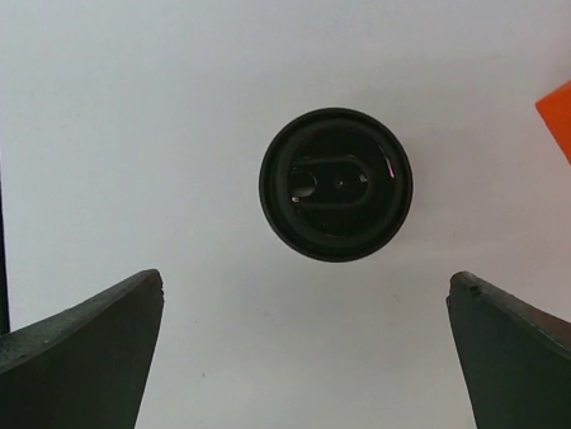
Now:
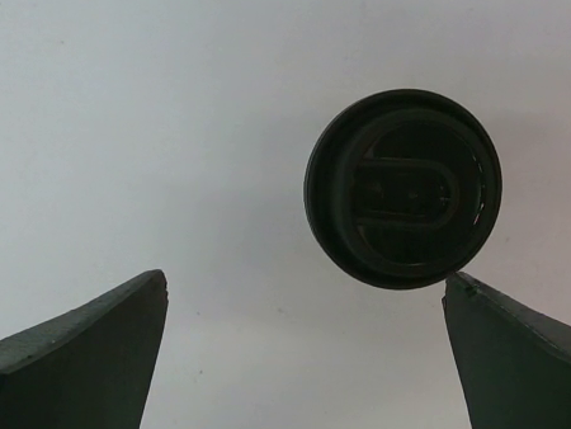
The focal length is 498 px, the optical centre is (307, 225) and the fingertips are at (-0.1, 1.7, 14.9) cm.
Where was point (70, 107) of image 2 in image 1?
[89, 164]
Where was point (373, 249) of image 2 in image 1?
[316, 228]
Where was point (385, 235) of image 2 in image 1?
[322, 217]
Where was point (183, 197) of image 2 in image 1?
[181, 227]
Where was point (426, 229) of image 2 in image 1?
[353, 207]
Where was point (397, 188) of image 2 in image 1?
[327, 179]
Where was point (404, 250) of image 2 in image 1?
[339, 226]
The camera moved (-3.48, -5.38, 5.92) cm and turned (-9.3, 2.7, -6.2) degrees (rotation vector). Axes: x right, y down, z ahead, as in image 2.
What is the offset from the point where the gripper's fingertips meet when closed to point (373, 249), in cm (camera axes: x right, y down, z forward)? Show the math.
Match in image 1: (316, 228)
Lens distortion: small
With the camera's turn undone = (316, 228) rotated by (9.3, -2.7, 6.2) degrees = (297, 146)
Parallax in y = 146 − 249 = -103 px
Pixels from centre = 146 − 225 = -79 px
Depth = (focal length × move down − pixels from centre × move ahead) ÷ parallax = (498 × (-5.38) − (-79) × 5.92) ÷ (-103) = (-2679.24 − (-467.68)) ÷ (-103) = -2211.56 ÷ (-103) = 21.5 cm
Right of the camera = (x − centre x) × depth ÷ focal length = (373 − 307) × 21.5 ÷ 498 = 2.8 cm
Down from the camera = (y − centre y) × depth ÷ focal length = (249 − 225) × 21.5 ÷ 498 = 1.0 cm
Offset = (right, down, depth) − fingertips = (2.8, 1.0, 21.5) − (-0.1, 1.7, 14.9) = (2.9, -0.7, 6.6) cm
Between the fingers? no
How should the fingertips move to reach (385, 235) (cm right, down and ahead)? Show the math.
Match in image 1: (322, 217)
Lens distortion: small
With the camera's turn undone = (322, 217) rotated by (9.3, -2.7, 6.2) degrees = (304, 136)
Parallax in y = 136 − 235 = -99 px
Pixels from centre = 136 − 225 = -89 px
Depth = (focal length × move down − pixels from centre × move ahead) ÷ parallax = (498 × (-5.38) − (-89) × 5.92) ÷ (-99) = (-2679.24 − (-526.88)) ÷ (-99) = -2152.36 ÷ (-99) = 21.7 cm
Right of the camera = (x − centre x) × depth ÷ focal length = (385 − 307) × 21.7 ÷ 498 = 3.4 cm
Down from the camera = (y − centre y) × depth ÷ focal length = (235 − 225) × 21.7 ÷ 498 = 0.4 cm
Offset = (right, down, depth) − fingertips = (3.4, 0.4, 21.7) − (-0.1, 1.7, 14.9) = (3.5, -1.3, 6.8) cm
Between the fingers? no
